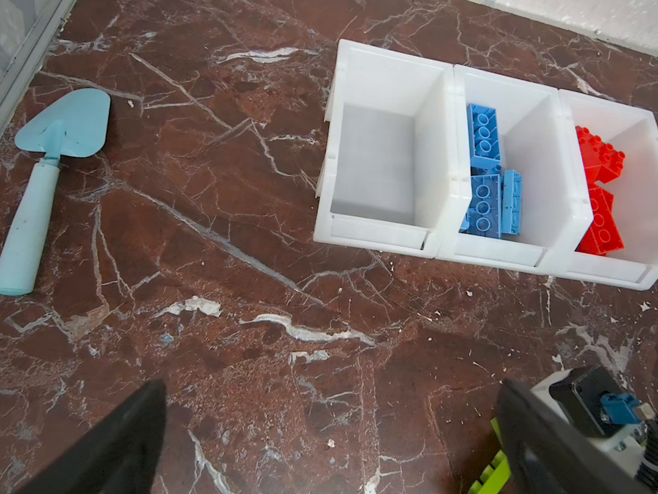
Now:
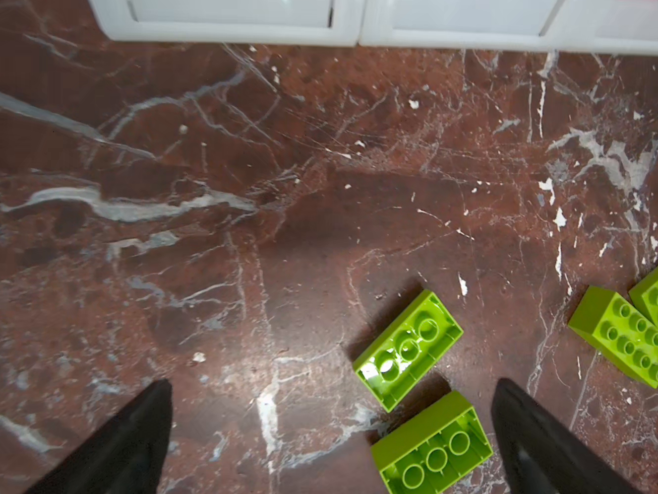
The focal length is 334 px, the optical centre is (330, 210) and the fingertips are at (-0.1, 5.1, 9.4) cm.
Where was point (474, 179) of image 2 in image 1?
[509, 347]
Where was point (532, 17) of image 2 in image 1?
[530, 257]
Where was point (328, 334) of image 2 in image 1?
[414, 443]
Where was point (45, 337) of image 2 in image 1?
[244, 408]
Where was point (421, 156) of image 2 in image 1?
[474, 326]
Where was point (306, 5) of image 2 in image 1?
[412, 238]
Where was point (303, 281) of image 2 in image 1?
[400, 399]
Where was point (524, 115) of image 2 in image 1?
[538, 309]
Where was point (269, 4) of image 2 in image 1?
[394, 236]
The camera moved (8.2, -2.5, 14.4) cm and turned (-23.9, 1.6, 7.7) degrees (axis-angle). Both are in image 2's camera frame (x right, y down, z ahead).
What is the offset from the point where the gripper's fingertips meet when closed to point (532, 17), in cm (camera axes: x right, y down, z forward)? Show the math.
Match in image 1: (530, 257)
Lens distortion: small, but non-square pixels can throw off triangulation
Depth by eye ≈ 17.9 cm
Right of the camera ≈ 10.9 cm
Down from the camera ≈ -9.7 cm
From the fingertips = (right, down, depth) - fingertips = (10.9, -9.7, 17.9) - (-0.1, 5.1, 9.4) = (11.0, -14.8, 8.5) cm
If I closed now, would that point be between the fingertips? no
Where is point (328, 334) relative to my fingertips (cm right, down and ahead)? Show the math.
Match in image 1: (414, 443)
Lens distortion: small
With the camera's turn undone = (414, 443) rotated by (23.9, -1.6, -7.7) degrees = (409, 265)
Disparity in x = 409 - 328 = 81 px
Pixels from centre = 409 - 330 = 79 px
Depth = (focal length * move right - pixels from centre * move ahead) / disparity = (334 * 8.2 - 79 * 14.4) / 81 = (2738.8 - 1137.6) / 81 = 1601.2 / 81 = 19.8 cm
Right of the camera ≈ -0.2 cm
Down from the camera ≈ 6.9 cm
From the fingertips = (right, down, depth) - fingertips = (-0.2, 6.9, 19.8) - (-0.1, 5.1, 9.4) = (-0.1, 1.8, 10.4) cm
If I closed now, would that point be between the fingertips? no
